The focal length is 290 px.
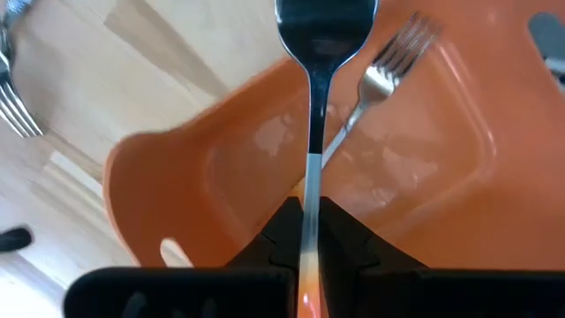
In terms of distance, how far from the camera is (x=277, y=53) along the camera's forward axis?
0.609 ft

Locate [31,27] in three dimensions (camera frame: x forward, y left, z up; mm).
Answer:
(199, 177, 94)

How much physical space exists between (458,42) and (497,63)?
0.081 ft

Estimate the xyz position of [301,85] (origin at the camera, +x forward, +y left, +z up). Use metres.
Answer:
(0.183, -0.011, 0.049)

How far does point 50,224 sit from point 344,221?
0.777 feet

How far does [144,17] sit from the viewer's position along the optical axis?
0.627 ft

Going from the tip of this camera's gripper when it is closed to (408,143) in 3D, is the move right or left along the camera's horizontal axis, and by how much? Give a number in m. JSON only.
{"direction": "right", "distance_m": 0.068}

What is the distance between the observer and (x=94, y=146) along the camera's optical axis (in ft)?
0.670

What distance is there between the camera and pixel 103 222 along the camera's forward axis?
0.689 ft

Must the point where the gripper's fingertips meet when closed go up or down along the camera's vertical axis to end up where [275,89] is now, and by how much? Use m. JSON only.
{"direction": "up", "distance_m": 0.064}

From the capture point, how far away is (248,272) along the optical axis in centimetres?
3.6

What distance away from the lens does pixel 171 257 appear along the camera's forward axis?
0.668ft

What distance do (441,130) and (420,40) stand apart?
0.188 feet

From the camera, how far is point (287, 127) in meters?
0.190

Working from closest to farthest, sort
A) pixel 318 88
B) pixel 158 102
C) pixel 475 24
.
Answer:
1. pixel 318 88
2. pixel 475 24
3. pixel 158 102

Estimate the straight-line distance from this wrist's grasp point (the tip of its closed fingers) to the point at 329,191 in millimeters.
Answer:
83

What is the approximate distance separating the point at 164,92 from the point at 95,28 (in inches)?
2.58

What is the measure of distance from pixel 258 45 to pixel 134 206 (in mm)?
122

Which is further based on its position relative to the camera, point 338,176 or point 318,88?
point 338,176

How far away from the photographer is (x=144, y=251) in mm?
134

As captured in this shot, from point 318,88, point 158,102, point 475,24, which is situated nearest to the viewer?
point 318,88

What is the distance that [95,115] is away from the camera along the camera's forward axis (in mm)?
202

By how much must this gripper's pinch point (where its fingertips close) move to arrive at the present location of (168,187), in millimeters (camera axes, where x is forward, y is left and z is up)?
(56, 77, 4)

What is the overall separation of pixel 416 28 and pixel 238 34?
0.111 metres

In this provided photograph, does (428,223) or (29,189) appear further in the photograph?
(29,189)

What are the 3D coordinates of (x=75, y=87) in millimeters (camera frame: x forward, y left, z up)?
(201, 148, 53)

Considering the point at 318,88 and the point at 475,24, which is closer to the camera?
the point at 318,88
